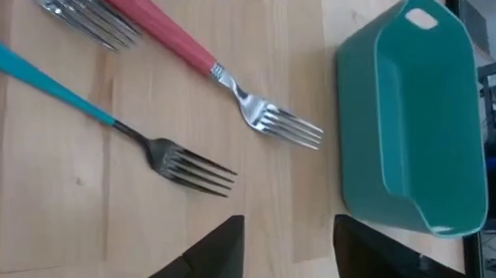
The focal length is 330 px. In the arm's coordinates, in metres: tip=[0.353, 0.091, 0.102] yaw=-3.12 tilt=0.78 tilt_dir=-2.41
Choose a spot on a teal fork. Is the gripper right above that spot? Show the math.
Teal fork: pixel (65, 94)
Spot straight below the gripper: (168, 217)
Offset right in the image: about -0.058 m
Offset up in the image: about 0.061 m
Image right, in the arm's axes = (cos(yaw), sin(yaw)) = (cos(-3.12), sin(-3.12)) = (-1.000, -0.022)
Image up, in the arm's axes = (-sin(yaw), cos(yaw)) = (0.022, -1.000)
Move = offset right * image right + offset up * image up = -0.058 * (-1.000, -0.022) + 0.061 * (0.022, -1.000) = (0.059, -0.060) m
New position = tip + move = (0.353, 0.091) + (0.059, -0.060) = (0.412, 0.031) m
Length of the move = sqrt(0.059^2 + (-0.060)^2) = 0.084 m
Lined up (within 0.02 m)? 0.084 >= 0.02, so no
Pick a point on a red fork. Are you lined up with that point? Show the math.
Red fork: pixel (167, 36)
Spot straight below the gripper: (168, 217)
Offset right in the image: about -0.007 m
Offset up in the image: about 0.109 m
Image right, in the arm's axes = (cos(yaw), sin(yaw)) = (cos(-3.12), sin(-3.12)) = (-1.000, -0.022)
Image up, in the arm's axes = (-sin(yaw), cos(yaw)) = (0.022, -1.000)
Move = offset right * image right + offset up * image up = -0.007 * (-1.000, -0.022) + 0.109 * (0.022, -1.000) = (0.009, -0.109) m
New position = tip + move = (0.353, 0.091) + (0.009, -0.109) = (0.362, -0.018) m
Length of the move = sqrt(0.009^2 + (-0.109)^2) = 0.109 m
Lined up (within 0.02 m)? 0.109 >= 0.02, so no
